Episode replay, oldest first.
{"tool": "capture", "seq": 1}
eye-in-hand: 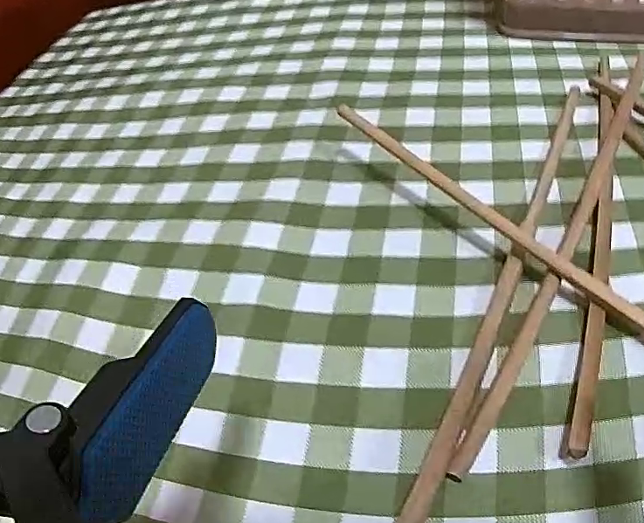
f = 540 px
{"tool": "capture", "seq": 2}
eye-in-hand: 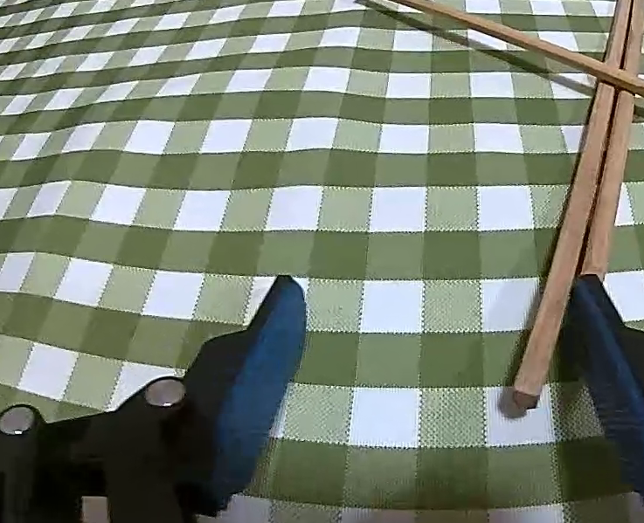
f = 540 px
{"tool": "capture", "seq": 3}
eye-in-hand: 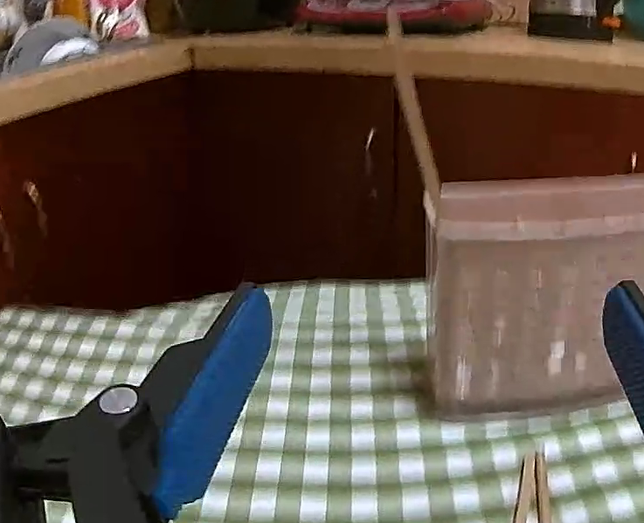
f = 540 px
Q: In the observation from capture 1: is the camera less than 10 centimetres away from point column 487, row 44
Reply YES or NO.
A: NO.
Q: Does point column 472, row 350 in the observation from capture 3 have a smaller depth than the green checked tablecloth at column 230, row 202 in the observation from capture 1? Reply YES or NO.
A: NO.
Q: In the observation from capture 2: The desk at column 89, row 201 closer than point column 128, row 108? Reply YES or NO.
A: YES.
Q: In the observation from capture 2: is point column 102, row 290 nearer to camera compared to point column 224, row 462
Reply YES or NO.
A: NO.
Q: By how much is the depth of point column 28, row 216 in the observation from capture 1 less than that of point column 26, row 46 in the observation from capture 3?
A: 47.8 centimetres.
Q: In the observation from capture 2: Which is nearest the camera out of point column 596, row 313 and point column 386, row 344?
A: Point column 596, row 313.
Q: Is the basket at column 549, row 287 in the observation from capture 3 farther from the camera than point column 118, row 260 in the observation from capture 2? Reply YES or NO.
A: YES.
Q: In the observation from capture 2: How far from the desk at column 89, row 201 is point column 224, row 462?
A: 11.4 centimetres.
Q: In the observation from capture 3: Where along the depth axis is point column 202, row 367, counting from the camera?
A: 9.6 centimetres.
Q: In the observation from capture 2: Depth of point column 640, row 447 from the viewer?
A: 6.7 centimetres.
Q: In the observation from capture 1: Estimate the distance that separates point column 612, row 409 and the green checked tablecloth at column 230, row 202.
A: 18.0 centimetres.
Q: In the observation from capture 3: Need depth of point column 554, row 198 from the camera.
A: 31.8 centimetres.
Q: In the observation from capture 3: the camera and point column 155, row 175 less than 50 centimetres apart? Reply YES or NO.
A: NO.
